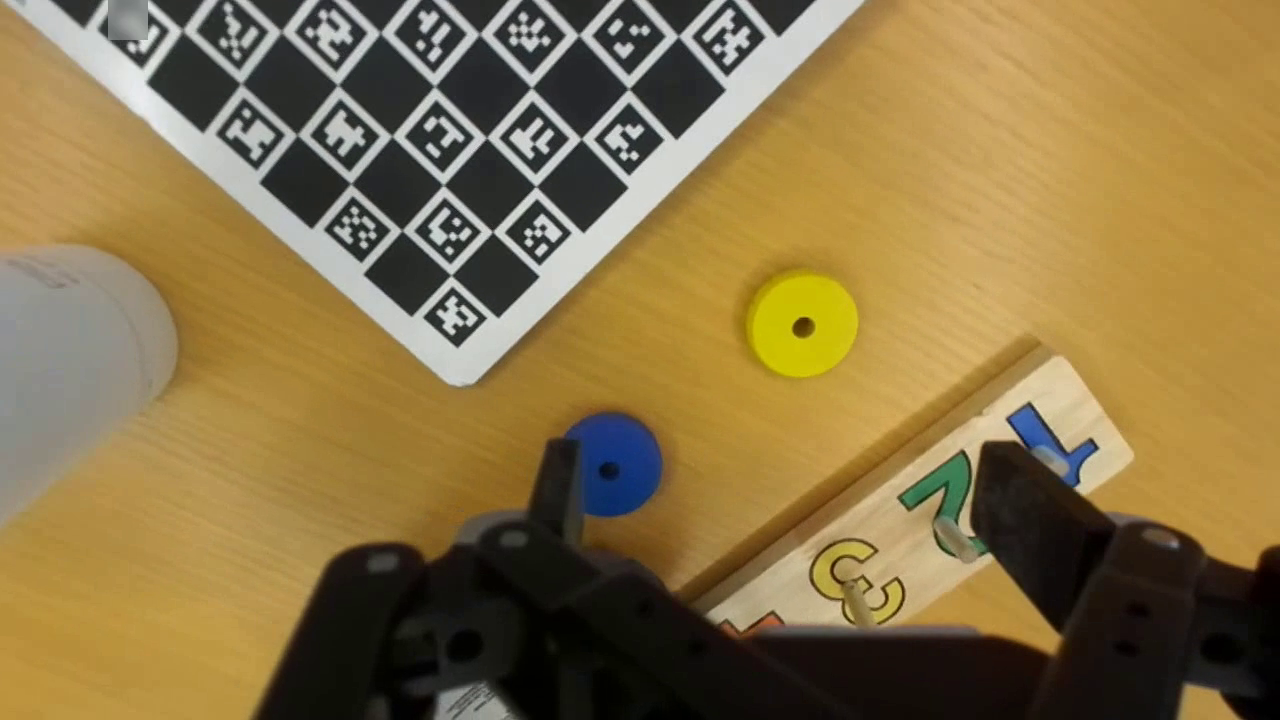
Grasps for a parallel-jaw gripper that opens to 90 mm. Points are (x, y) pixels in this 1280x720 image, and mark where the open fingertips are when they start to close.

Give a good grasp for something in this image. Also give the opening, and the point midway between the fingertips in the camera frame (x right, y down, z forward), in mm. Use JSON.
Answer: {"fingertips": [[729, 370], [867, 265]], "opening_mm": 57, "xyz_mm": [52, -15, 247]}

